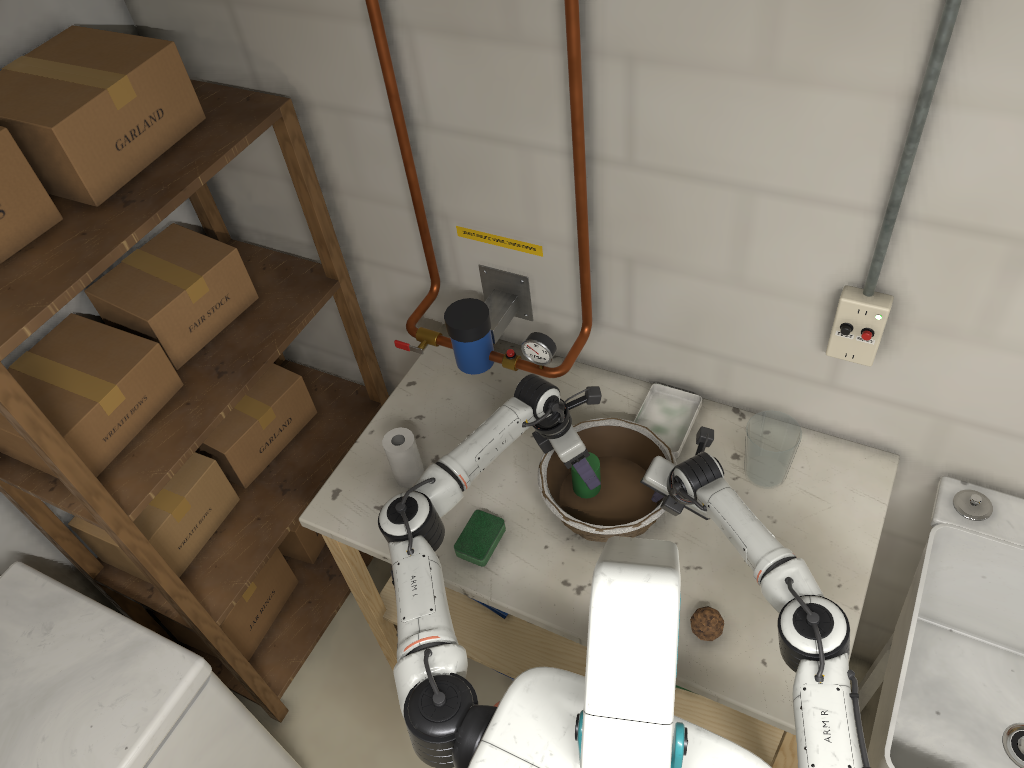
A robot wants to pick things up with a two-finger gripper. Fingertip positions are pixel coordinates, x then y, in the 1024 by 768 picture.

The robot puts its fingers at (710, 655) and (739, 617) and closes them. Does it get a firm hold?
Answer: No

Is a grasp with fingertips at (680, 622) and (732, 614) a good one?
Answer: Yes

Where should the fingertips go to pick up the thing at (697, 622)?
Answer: [[704, 601], [711, 644]]

